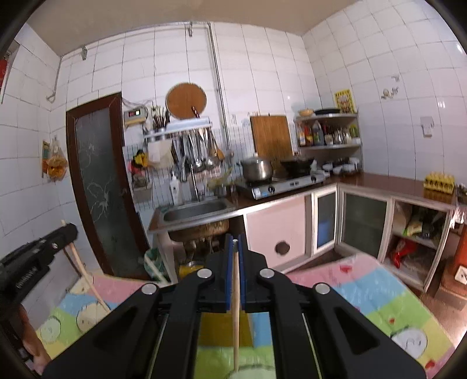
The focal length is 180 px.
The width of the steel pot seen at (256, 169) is 0.2 metres.
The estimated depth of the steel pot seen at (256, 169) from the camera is 1.3 metres.
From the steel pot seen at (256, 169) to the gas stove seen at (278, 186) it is 0.2 metres.
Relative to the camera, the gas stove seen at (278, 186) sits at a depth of 1.3 metres.
